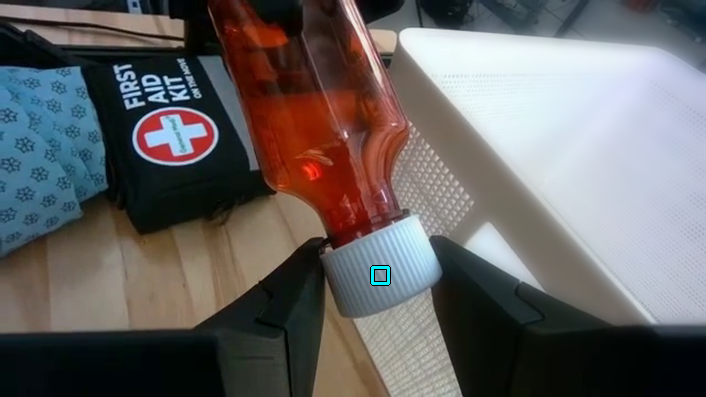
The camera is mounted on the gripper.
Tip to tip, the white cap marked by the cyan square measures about three centimetres.
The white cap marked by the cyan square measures two centimetres across.
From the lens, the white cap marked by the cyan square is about nine centimetres away.
